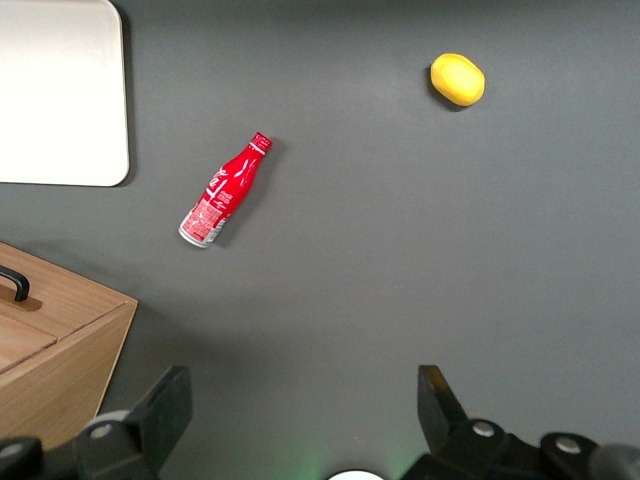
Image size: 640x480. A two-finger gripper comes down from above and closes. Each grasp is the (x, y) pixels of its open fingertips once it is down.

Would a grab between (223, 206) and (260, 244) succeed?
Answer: No

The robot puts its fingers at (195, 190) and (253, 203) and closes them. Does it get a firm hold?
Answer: Yes

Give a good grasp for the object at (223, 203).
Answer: [[210, 175], [248, 206]]

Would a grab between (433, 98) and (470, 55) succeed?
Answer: Yes

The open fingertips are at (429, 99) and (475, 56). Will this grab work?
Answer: Yes

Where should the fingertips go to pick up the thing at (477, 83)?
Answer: [[436, 101], [474, 60]]

